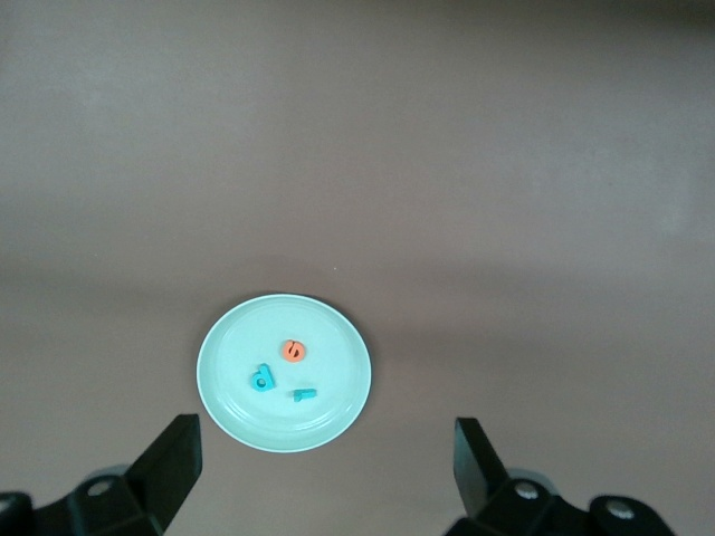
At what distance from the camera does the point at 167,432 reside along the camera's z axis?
0.133 meters

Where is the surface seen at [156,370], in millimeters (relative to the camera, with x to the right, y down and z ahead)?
(-242, 119, 511)

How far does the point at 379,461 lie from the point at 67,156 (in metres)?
0.505

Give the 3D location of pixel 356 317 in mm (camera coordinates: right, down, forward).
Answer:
(-4, 56, 508)

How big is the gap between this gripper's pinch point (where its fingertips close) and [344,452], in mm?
421

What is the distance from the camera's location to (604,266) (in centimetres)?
51.0

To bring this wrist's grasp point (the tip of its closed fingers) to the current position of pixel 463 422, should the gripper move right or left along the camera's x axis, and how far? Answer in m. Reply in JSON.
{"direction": "right", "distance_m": 0.044}

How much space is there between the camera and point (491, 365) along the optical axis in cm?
53.0

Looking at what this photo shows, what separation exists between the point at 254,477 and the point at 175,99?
1.502 ft

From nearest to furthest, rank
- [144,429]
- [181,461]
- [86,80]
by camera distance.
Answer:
[181,461], [86,80], [144,429]

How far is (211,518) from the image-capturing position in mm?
560

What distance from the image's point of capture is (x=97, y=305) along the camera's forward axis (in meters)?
0.490

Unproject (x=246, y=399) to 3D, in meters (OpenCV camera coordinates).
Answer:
(-0.137, 0.156, 0.519)

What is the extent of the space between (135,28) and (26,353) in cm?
38.3

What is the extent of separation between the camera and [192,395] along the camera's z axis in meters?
0.520

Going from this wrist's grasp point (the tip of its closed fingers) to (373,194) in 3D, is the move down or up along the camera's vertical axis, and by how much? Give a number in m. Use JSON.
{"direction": "up", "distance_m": 0.143}

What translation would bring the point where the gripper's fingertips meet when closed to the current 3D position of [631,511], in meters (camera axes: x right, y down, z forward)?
(0.070, -0.007, -0.071)

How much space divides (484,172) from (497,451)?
35.4 cm

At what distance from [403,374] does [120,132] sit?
1.366 ft

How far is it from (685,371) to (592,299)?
16.5 cm

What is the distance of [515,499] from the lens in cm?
10.1

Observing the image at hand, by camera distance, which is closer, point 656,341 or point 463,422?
point 463,422

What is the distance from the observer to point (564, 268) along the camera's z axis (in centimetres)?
50.8

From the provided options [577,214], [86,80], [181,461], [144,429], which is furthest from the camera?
[144,429]

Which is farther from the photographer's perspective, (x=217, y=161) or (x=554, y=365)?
(x=554, y=365)

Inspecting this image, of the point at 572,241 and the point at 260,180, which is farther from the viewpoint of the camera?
the point at 572,241

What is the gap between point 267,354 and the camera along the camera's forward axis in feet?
1.668
